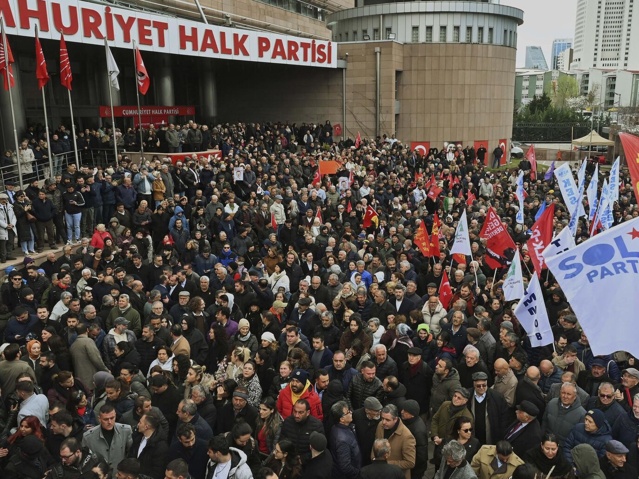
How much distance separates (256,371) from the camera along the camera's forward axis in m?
7.93

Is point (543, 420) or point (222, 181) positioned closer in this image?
point (543, 420)

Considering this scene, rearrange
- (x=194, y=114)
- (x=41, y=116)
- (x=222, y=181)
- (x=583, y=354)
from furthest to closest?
(x=194, y=114), (x=41, y=116), (x=222, y=181), (x=583, y=354)

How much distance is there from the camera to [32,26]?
60.8 feet

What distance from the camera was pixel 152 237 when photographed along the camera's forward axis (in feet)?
49.6

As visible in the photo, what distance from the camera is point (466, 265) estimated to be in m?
13.0

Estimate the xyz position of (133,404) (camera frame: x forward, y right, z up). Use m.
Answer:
(6.94, -1.96, -1.75)

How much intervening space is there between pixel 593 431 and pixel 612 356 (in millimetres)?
2294

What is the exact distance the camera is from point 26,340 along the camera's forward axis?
891cm

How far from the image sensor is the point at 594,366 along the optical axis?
7.12m

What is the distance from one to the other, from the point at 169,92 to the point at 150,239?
17563 mm

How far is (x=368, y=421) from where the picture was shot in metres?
6.56

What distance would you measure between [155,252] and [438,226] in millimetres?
6383

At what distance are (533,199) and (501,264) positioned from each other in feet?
25.1

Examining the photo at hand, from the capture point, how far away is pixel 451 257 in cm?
1396

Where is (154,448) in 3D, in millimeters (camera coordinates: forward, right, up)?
(6145, -1549, -1971)

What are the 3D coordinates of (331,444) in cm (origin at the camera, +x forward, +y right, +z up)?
(629, 12, -200)

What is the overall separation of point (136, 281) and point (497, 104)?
118 feet

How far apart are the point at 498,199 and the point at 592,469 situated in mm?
16631

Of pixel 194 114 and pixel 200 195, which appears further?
pixel 194 114

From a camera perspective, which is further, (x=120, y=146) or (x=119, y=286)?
(x=120, y=146)

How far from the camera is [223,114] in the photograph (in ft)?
134

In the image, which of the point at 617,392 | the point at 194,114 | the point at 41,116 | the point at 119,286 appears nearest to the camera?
the point at 617,392
